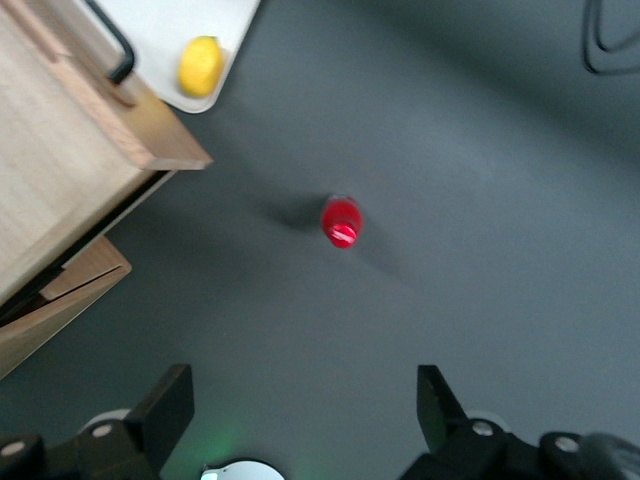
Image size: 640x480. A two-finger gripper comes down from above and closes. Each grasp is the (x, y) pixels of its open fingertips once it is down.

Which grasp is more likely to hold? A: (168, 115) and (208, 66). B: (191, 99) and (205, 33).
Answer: B

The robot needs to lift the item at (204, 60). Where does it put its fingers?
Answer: [[175, 81], [232, 55]]

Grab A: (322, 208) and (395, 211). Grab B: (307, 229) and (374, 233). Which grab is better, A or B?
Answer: B

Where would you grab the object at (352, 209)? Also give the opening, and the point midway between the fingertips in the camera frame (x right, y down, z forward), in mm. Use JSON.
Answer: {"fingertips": [[304, 227], [377, 229]], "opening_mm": 84, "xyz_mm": [19, -14, 446]}

